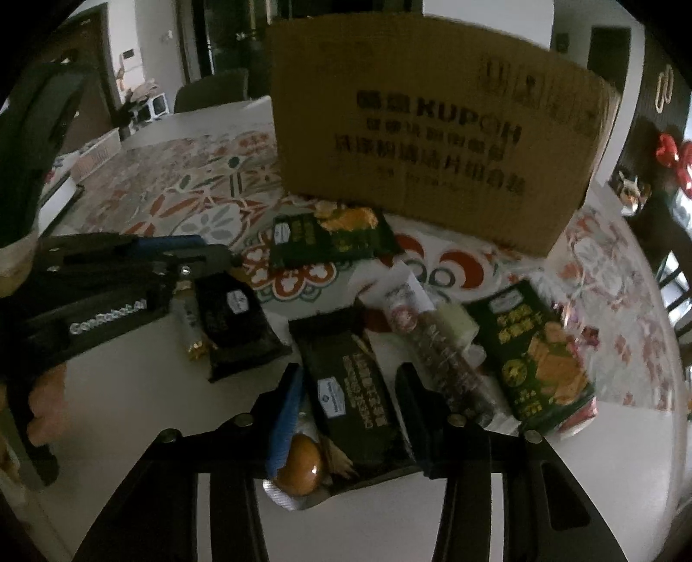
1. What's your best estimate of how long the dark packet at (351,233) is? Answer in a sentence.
I make the dark packet at (351,233) about 3.2 in.
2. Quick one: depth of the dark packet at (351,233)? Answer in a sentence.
The dark packet at (351,233) sits about 6.7 in away.
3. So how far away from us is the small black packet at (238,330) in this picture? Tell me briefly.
Roughly 5.0 in from the viewpoint.
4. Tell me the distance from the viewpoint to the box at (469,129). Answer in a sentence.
It's 4.8 in away.
